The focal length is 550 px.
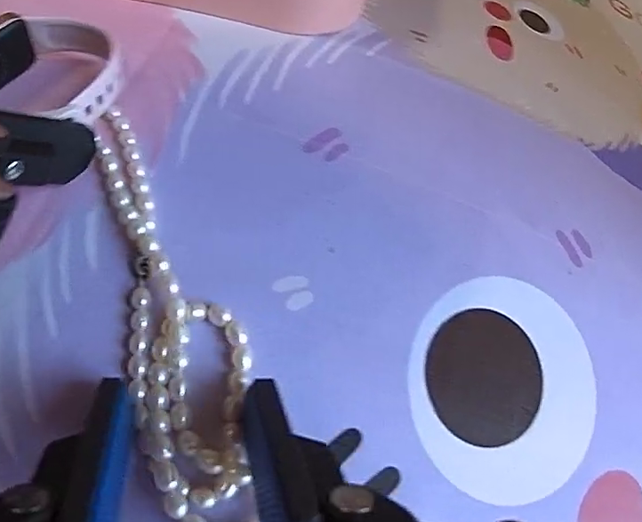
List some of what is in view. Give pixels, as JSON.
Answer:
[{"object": "pearl necklace", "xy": [174, 398]}]

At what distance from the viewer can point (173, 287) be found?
0.450 ft

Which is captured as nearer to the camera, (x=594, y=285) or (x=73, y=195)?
(x=73, y=195)

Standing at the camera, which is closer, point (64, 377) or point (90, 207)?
point (64, 377)

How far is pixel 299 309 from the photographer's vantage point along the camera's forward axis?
0.475 ft

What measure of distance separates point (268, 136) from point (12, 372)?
10.4 centimetres

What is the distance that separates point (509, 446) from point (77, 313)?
12.3 centimetres

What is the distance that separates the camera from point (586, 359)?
6.27 inches

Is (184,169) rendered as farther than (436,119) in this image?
No

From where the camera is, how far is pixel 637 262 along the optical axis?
0.603 feet

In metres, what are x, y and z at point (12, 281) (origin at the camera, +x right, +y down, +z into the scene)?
(-0.082, 0.006, 0.129)

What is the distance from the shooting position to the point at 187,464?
4.71 inches

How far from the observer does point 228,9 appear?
0.616 ft

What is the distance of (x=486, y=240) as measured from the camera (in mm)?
170

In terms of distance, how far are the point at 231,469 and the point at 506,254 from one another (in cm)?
10.6

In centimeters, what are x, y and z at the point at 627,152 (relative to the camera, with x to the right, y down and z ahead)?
(14.0, -4.6, 21.2)

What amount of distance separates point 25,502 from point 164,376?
2.32 inches

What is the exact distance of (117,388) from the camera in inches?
4.19
